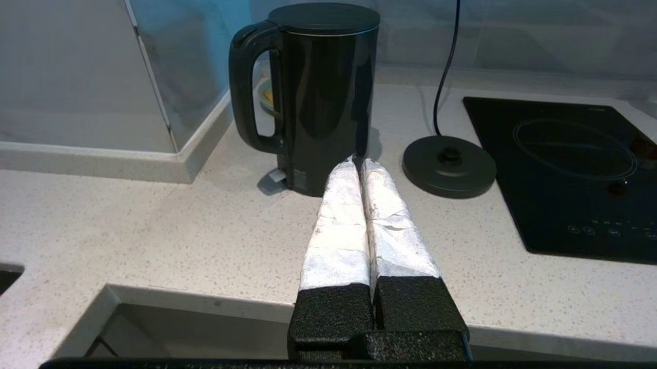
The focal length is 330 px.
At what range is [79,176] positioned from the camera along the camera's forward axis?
51.1 centimetres

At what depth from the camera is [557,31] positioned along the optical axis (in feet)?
2.268

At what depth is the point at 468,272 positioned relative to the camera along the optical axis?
37.8 cm

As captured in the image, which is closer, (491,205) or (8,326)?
(8,326)

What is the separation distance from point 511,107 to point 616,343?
0.488 meters

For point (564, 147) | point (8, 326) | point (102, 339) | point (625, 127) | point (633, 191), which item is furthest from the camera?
point (625, 127)

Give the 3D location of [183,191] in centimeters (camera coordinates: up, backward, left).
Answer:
(-0.2, -48.7, 21.3)

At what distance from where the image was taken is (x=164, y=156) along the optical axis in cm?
48.1

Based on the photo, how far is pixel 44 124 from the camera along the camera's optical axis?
47.4cm

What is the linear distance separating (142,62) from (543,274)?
535mm

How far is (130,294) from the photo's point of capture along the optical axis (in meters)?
0.375

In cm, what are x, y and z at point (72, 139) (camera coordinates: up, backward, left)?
(7.6, -48.7, 38.0)

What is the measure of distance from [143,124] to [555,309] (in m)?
0.552

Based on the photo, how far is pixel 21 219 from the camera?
441 mm

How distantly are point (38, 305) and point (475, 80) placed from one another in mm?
851

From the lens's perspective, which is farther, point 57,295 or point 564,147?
point 564,147

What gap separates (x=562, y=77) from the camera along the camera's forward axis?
2.443 ft
